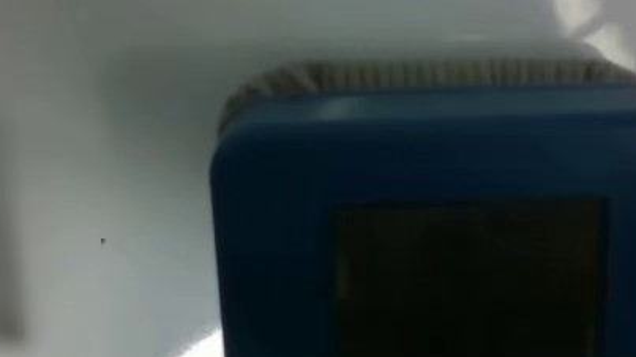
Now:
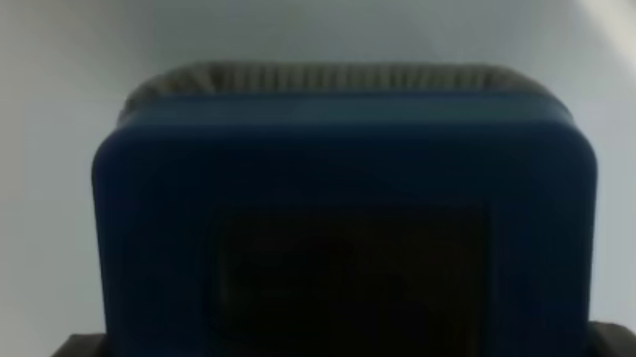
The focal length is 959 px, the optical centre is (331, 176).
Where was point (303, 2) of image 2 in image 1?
out of view
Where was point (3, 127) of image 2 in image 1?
out of view
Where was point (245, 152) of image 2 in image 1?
moved
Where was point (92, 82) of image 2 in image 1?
out of view
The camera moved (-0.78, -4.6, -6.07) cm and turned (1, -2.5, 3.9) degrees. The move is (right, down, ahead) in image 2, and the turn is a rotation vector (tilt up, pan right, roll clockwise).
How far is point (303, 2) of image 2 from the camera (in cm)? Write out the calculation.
In image 1: out of view, so can't triangulate
Depth by eye ~ 16.7 cm
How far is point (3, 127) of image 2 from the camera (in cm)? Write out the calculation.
In image 1: out of view, so can't triangulate
Depth by eye ~ 17.2 cm
